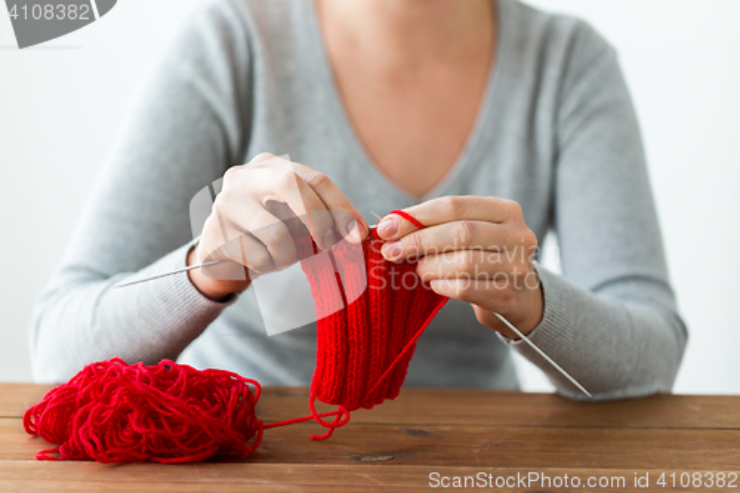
Estimate the physical length of the ball of red yarn from the picture. Use inches. Tell me briefly. 5.3 in end to end.
